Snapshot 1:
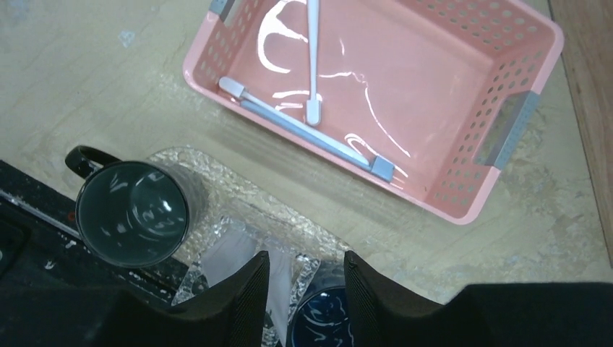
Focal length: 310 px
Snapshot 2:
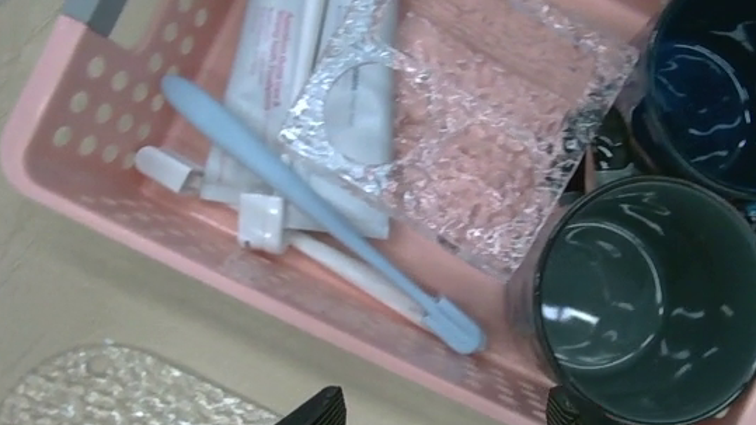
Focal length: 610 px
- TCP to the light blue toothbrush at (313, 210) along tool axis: 12.7 cm.
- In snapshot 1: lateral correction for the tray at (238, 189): Left.
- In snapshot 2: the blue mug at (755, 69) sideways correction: Right by 13.8 cm.
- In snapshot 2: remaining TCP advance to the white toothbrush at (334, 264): 12.3 cm.
